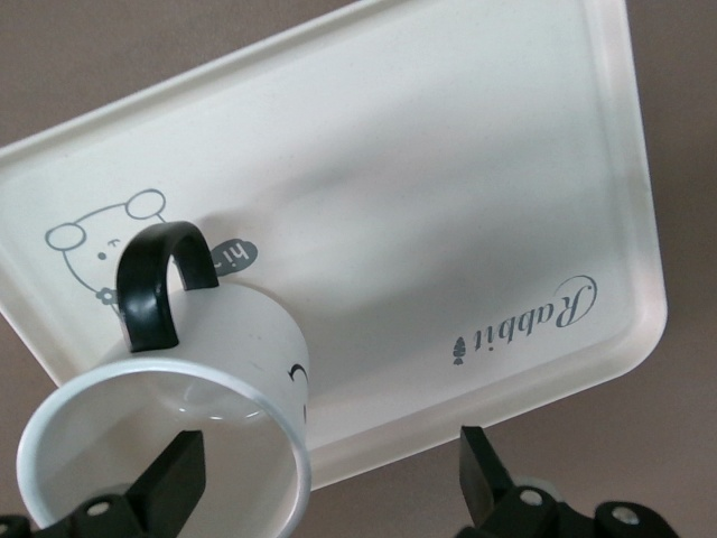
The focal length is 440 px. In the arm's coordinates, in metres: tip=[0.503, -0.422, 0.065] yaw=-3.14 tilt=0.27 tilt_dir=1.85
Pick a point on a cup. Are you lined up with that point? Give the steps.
Cup: pixel (241, 336)
Going straight down, the gripper lands at: (331, 343)
Gap right in the image ≈ -0.034 m
Gap up in the image ≈ 0.037 m
Image right, in the arm's axes = (cos(yaw), sin(yaw)) = (cos(-3.14), sin(-3.14)) = (-1.000, -0.002)
Image up, in the arm's axes = (-sin(yaw), cos(yaw)) = (0.002, -1.000)
Move = gap right · image right + gap up · image up = -0.034 · (-1.000, -0.002) + 0.037 · (0.002, -1.000) = (0.034, -0.037) m
Goal = tip + move = (0.503, -0.422) + (0.034, -0.037) = (0.537, -0.459) m
Distance to move = √(0.034² + (-0.037)²) = 0.050 m
Lined up (within 0.02 m)? 0.050 ≥ 0.02, so no
